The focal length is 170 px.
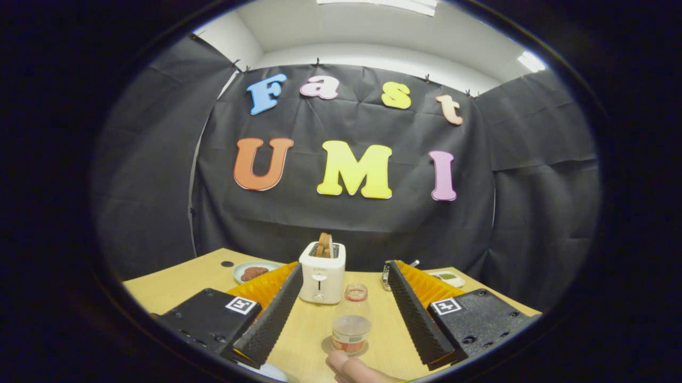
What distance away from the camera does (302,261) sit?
0.396 metres

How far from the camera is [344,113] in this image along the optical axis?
0.842 metres

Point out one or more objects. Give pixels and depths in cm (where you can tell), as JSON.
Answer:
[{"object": "round coaster", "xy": [328, 347]}, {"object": "white toaster", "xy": [322, 279], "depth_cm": 38.8}, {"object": "pale plate", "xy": [242, 267], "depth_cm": 49.0}, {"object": "clear bottle", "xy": [351, 319]}, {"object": "wooden table", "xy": [176, 287]}]

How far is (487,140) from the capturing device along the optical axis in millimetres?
831

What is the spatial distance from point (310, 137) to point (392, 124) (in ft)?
1.474

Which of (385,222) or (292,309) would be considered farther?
(385,222)

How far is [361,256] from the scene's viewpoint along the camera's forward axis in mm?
759

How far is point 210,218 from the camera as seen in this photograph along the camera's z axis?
0.737m

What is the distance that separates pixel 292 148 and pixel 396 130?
0.555 m

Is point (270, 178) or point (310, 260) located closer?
point (310, 260)

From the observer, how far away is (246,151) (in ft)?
2.584

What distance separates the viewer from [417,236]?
78.5 cm

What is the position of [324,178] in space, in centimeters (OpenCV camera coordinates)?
(-10.1, -10.3, 79.5)

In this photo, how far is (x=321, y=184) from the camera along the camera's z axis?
791mm

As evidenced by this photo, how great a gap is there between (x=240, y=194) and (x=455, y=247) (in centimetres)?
118.0

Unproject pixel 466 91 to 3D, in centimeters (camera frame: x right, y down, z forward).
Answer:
(99.1, -100.6, 89.9)

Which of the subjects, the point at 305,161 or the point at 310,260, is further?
the point at 305,161

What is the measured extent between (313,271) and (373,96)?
3.413 ft
